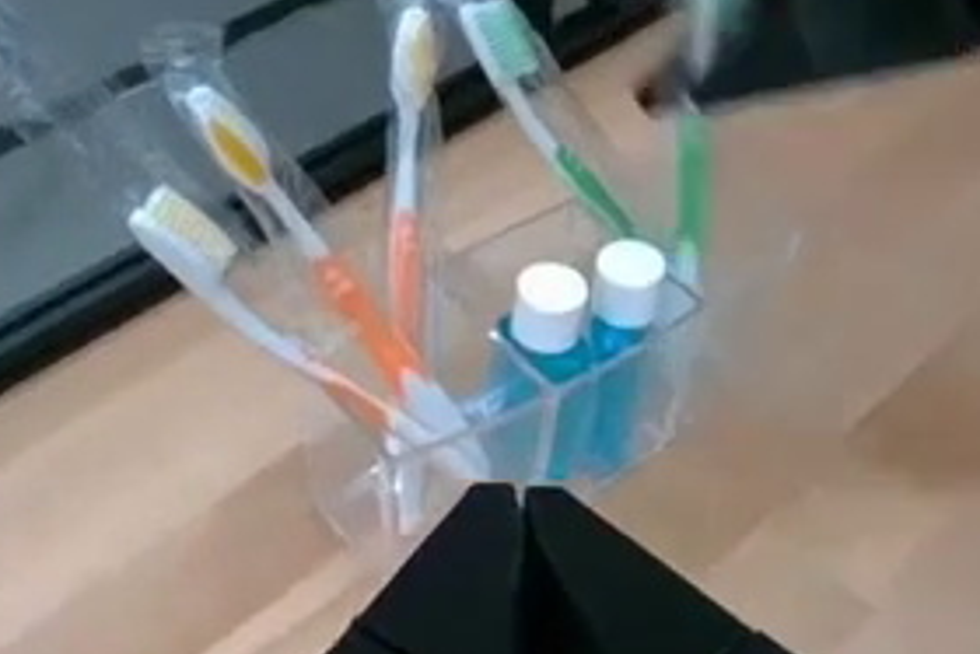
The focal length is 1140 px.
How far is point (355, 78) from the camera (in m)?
2.111
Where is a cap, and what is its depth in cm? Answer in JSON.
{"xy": [554, 292], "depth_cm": 36.8}
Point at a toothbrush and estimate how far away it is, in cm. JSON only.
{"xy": [509, 50], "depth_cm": 36.5}
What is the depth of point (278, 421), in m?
0.447
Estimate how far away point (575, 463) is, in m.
0.411
